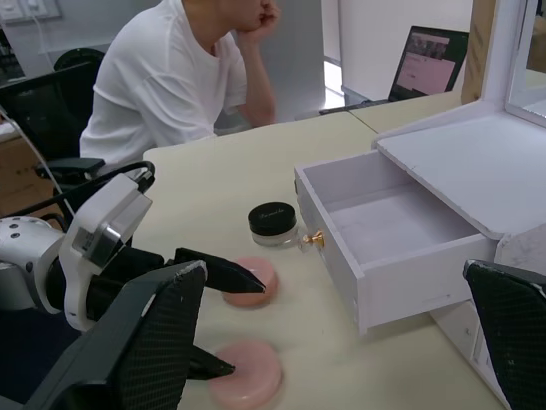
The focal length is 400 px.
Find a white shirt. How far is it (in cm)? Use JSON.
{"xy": [163, 90], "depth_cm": 88.1}
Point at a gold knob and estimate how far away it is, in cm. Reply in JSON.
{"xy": [318, 239], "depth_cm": 28.2}
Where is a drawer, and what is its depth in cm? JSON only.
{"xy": [356, 207], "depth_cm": 35.0}
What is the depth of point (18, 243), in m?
0.269
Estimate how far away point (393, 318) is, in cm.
24.6
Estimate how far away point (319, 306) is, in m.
0.352
